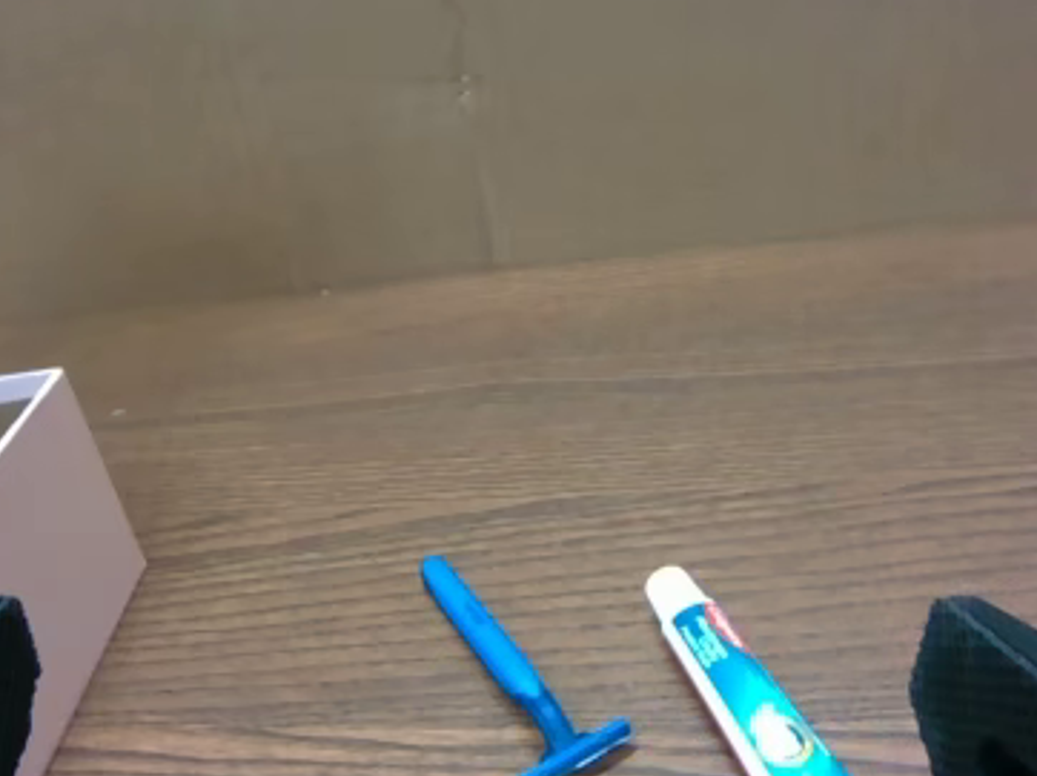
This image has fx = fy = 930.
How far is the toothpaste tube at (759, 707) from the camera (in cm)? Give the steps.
True span ~ 2.1 cm
Edge pixels: (724, 735), (781, 691)
Apparent span = sqrt((781 - 724)**2 + (735 - 691)**2) = 72 px
Depth = focal length * true span / apparent span = 930 * 2.1 / 72 = 27.1 cm
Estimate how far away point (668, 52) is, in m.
0.56
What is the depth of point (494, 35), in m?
0.57
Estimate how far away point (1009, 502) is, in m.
0.36
